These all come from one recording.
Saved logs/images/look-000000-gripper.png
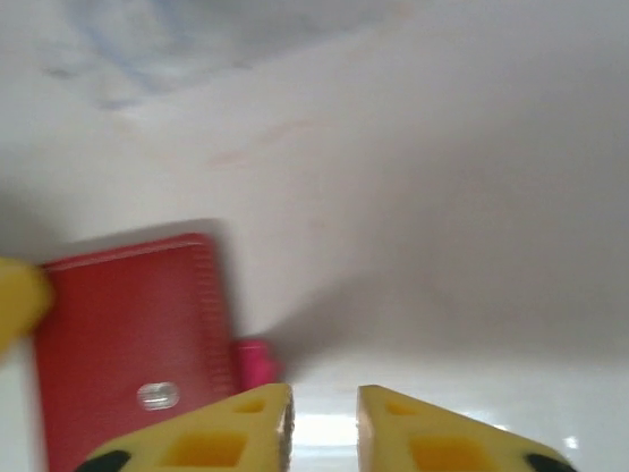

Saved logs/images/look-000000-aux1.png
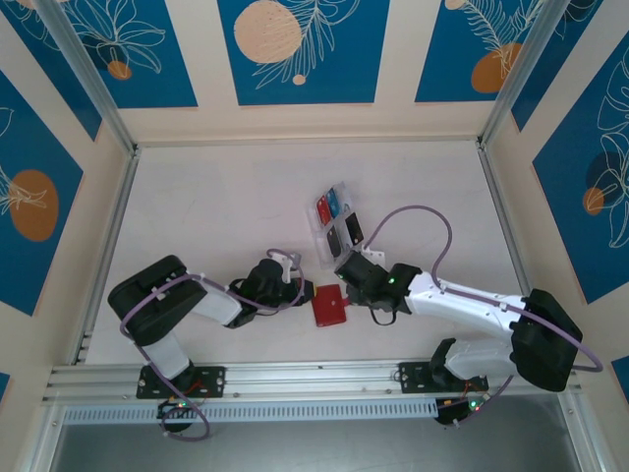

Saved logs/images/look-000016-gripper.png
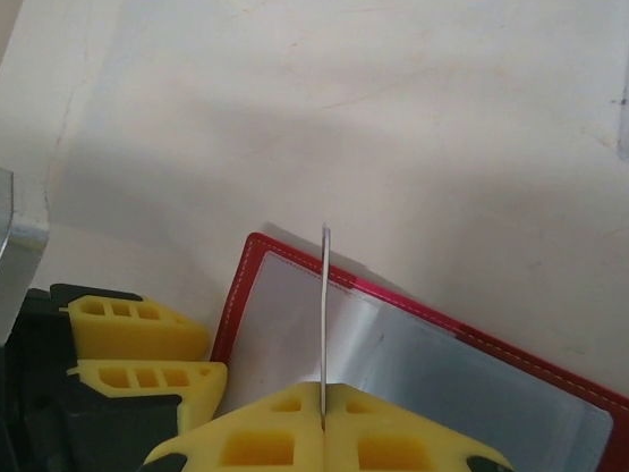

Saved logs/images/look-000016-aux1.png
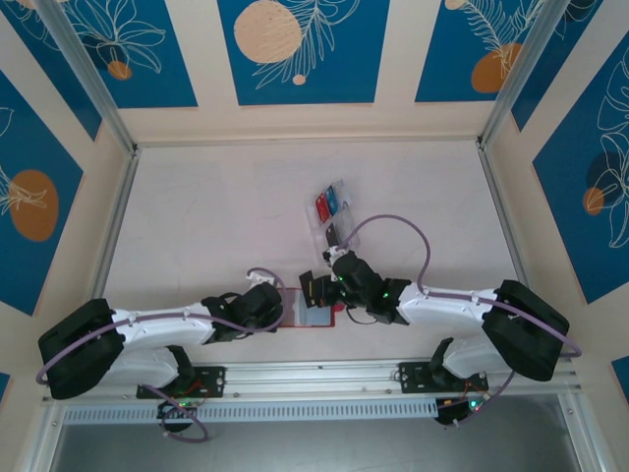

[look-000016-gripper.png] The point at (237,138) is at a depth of 23.6 cm.
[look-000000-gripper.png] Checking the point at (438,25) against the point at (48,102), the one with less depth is the point at (438,25).
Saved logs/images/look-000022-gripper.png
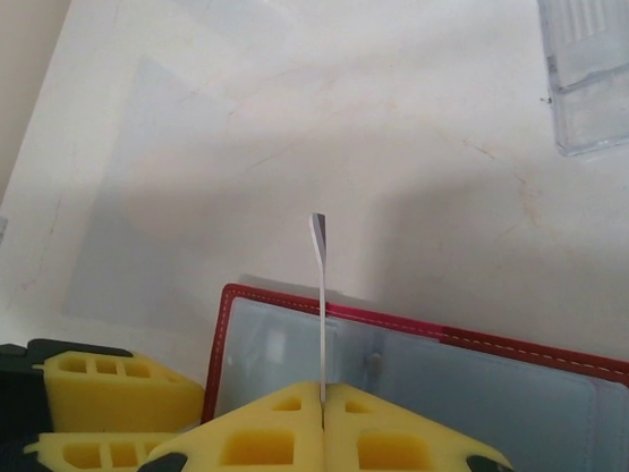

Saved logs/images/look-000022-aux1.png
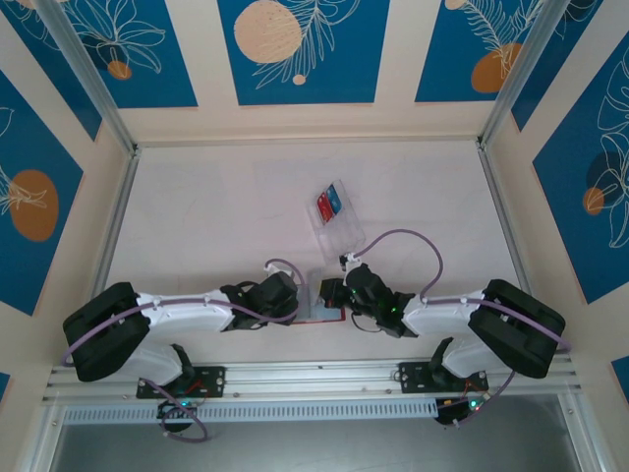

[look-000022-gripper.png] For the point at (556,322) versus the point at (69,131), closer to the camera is the point at (556,322).
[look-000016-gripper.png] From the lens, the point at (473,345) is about 14.5 cm away.
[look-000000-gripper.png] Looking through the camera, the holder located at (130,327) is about 15.5 cm away.
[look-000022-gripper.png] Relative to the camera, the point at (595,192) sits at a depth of 11.7 cm.
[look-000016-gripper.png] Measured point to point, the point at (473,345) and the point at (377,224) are 5.9 cm apart.
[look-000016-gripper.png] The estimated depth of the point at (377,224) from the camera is 17.7 cm.
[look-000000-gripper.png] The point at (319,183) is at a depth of 15.4 cm.
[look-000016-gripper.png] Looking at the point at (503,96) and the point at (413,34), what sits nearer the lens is the point at (503,96).
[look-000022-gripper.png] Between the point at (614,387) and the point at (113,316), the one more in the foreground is the point at (614,387).
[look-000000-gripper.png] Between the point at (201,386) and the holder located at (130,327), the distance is 3.3 cm.
